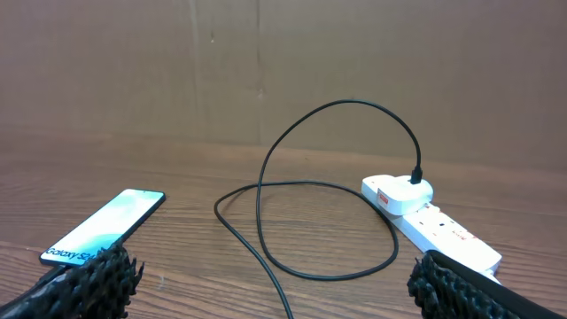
Q1. Please tell me the depth of the phone at (101, 225) as seen from the camera. Give it in centimeters. No need to be exact. Don't use digits.
A1. Thirty-nine centimetres.

Q2. Which is the more faraway one, the charger at (400, 195) or point (221, 147)?
A2. Point (221, 147).

Q3. Point (319, 91) is how far from the camera, in centimeters? No need to be exact. Don't use digits.
A3. Fifty-nine centimetres.

Q4. What distance is point (104, 162) from the camera at, in centimeters? No need to be exact. Don't use digits.
A4. Fifty-eight centimetres.

Q5. What's the camera depth reading for point (49, 127), in centimeters? No need to be exact. Don't use digits.
A5. Seventy-six centimetres.

